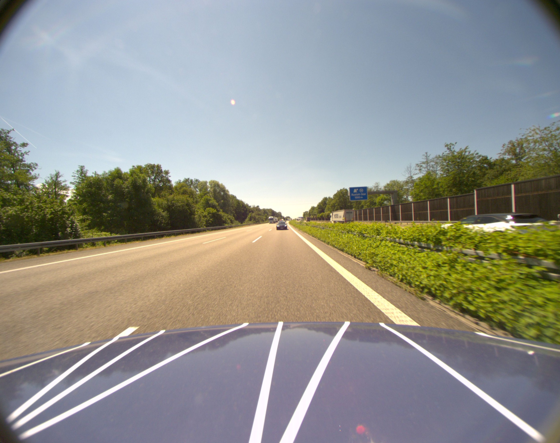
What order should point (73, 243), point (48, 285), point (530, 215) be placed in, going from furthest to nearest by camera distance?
point (530, 215)
point (73, 243)
point (48, 285)

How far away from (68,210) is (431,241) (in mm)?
23956

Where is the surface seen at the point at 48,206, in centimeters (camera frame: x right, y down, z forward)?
(-1742, -131, 1475)

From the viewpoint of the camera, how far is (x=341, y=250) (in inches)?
386

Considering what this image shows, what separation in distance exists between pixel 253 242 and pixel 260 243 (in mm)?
1456

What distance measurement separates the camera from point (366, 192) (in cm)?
4379

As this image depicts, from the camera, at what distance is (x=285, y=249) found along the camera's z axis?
36.0 ft

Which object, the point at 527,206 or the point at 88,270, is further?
the point at 527,206

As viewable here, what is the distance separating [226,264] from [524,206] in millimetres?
29603

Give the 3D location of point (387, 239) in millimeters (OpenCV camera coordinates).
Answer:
(4225, 618, 7827)

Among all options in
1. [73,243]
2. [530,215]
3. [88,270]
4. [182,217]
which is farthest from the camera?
[182,217]

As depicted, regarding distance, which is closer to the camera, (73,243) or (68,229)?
(73,243)

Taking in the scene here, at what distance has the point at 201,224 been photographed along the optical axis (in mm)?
36621

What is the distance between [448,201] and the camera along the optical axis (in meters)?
29.1

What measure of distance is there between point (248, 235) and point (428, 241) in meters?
19.3

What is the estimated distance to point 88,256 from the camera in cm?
1113

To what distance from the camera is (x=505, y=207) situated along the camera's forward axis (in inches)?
848

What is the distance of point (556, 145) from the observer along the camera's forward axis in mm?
20310

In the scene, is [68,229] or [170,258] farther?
[68,229]

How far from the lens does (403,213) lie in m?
40.0

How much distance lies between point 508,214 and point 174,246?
33.3 m

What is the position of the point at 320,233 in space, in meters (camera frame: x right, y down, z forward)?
(3.47, 0.84, 17.11)

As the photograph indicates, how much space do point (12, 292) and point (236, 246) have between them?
931 cm
